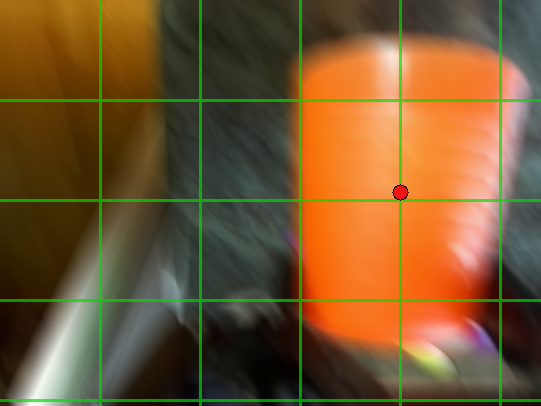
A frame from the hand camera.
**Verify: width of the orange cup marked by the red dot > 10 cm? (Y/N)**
N

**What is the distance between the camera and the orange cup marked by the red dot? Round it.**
13 cm

